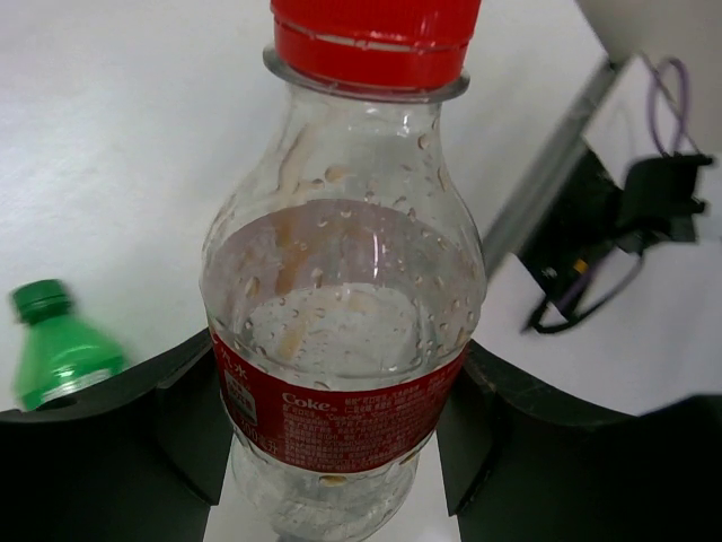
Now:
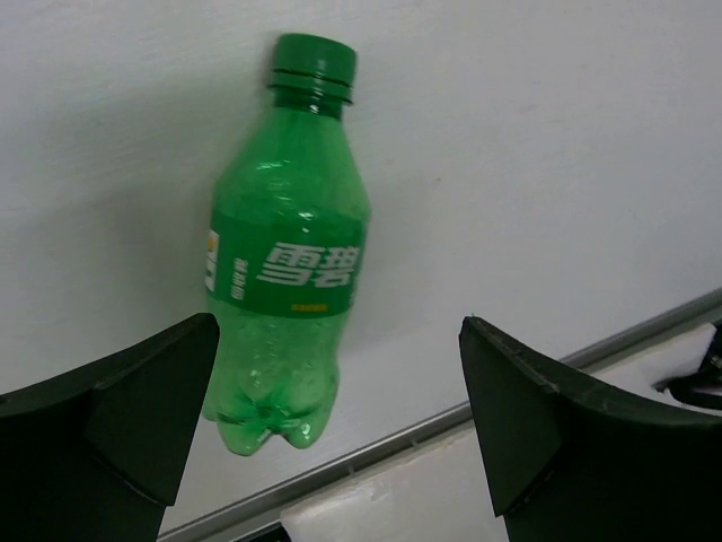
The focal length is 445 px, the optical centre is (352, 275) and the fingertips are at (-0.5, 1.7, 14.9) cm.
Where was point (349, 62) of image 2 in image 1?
[55, 285]
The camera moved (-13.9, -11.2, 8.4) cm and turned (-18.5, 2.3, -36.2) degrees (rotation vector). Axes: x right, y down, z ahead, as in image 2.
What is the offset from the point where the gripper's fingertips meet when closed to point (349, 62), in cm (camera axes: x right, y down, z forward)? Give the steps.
Same point in image 1: (55, 285)
Lens distortion: small
Corrected for the turn = (55, 285) rotated by (18.5, -2.3, 36.2) degrees = (99, -72)
Disparity in x = 99 - 349 = -250 px
Pixels from centre = 99 - 352 = -253 px
Depth = (focal length * move right - pixels from centre * move ahead) / disparity = (445 * (-13.9) - (-253) * 8.4) / (-250) = (-6185.5 - (-2125.2)) / (-250) = -4060.3 / (-250) = 16.2 cm
Right of the camera = (x - centre x) * depth / focal length = (349 - 352) * 16.2 / 445 = -0.1 cm
Down from the camera = (y - centre y) * depth / focal length = (62 - 275) * 16.2 / 445 = -7.8 cm
From the fingertips = (right, down, depth) - fingertips = (-0.1, -7.8, 16.2) - (-0.5, 1.7, 14.9) = (0.4, -9.5, 1.3) cm
Between the fingers? no
